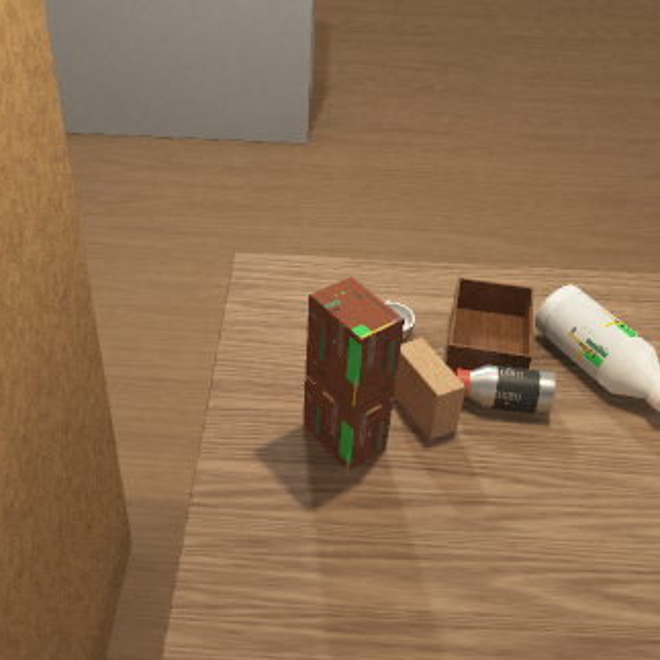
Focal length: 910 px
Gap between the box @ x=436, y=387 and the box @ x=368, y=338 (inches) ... 2
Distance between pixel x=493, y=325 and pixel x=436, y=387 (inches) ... 8
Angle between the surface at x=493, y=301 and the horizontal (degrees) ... 89
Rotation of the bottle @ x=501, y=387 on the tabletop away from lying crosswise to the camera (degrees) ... 6
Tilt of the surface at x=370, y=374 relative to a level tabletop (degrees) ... 90
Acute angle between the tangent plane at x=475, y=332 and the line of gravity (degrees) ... 90
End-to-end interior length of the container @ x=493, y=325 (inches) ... 5
